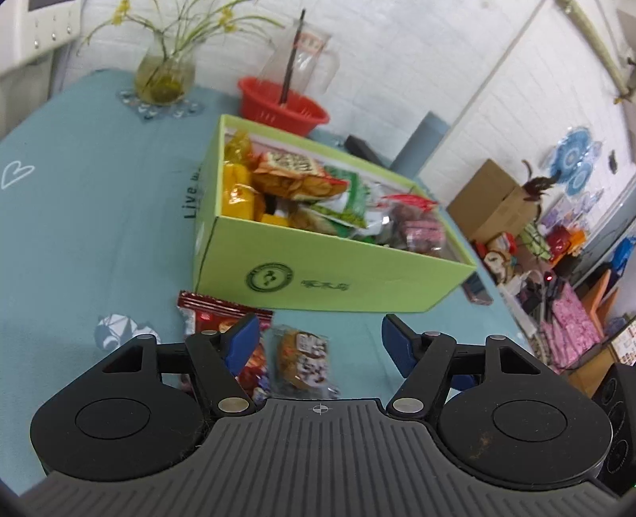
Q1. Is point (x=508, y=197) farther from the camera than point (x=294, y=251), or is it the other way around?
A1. Point (x=508, y=197).

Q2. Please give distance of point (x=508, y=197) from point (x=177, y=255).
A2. Approx. 903 mm.

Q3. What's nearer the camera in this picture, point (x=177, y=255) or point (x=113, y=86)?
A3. Point (x=177, y=255).

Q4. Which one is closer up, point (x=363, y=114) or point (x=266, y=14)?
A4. Point (x=266, y=14).

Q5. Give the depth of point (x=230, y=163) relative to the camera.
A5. Approx. 245 mm.

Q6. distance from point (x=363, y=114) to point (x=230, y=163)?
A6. Approx. 525 mm.

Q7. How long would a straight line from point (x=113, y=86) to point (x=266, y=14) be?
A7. Approx. 325 mm.

